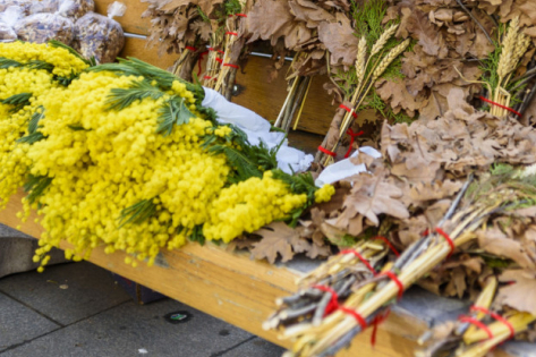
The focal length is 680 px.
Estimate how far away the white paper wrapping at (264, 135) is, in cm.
211.9
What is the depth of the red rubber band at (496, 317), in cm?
120.0
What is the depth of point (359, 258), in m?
1.368
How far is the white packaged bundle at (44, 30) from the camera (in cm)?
319.5
